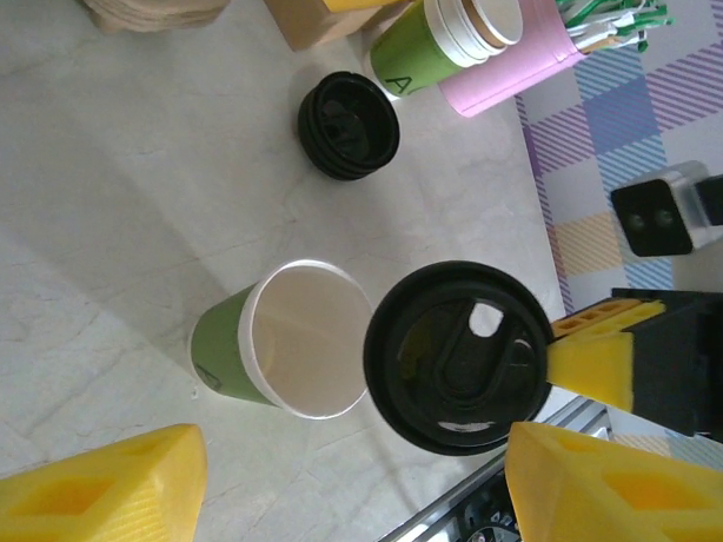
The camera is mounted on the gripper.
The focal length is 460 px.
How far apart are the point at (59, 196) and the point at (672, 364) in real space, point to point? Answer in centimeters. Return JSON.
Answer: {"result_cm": 33.7}
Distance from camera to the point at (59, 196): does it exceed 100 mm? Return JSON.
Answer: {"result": true}
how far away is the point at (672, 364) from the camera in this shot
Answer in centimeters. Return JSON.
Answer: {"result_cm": 20.0}
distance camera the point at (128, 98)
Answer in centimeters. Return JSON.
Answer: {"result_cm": 31.4}
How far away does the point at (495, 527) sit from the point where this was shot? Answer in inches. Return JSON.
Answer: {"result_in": 18.5}
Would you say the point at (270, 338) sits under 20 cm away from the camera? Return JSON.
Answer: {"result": false}
